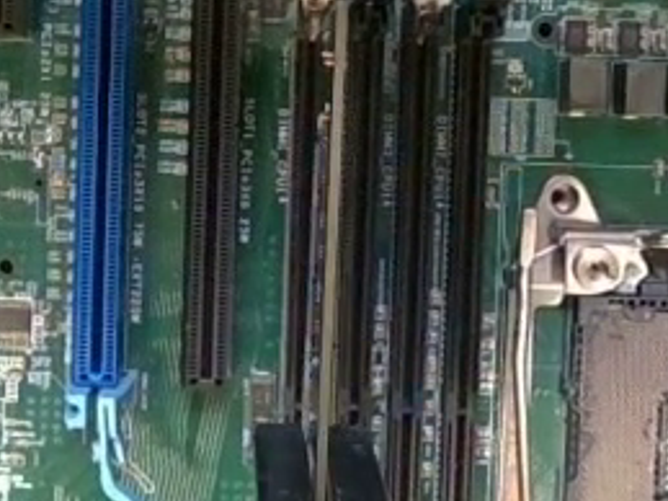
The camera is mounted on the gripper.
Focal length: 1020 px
depth reading for pixel x=586, y=437: 20.5 centimetres
distance camera to pixel x=295, y=21: 18.9 centimetres
pixel x=586, y=437 ↔ pixel x=470, y=272 distance: 4.0 centimetres
measured depth of pixel x=517, y=225: 20.0 centimetres
pixel x=550, y=213 distance from lens: 19.9 centimetres
distance pixel x=517, y=225 to pixel x=251, y=130: 5.4 centimetres
